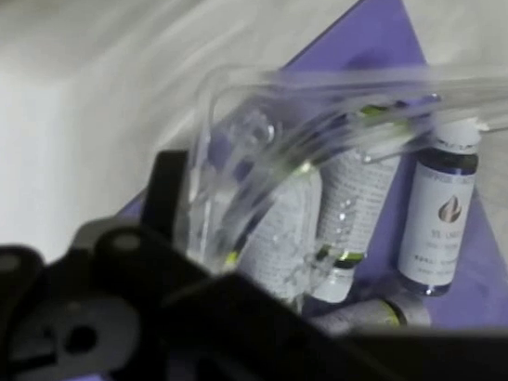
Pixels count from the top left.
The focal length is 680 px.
Prompt: In the wrist camera's frame, what's the left/right, up/down and forward/back translation from the lid located at [332, 291] to the bottle located at [444, 167]?
Response: Right 49 mm, up 45 mm, forward 21 mm.

Prompt: Does the bottle have a width below 40 mm?
Response: Yes.

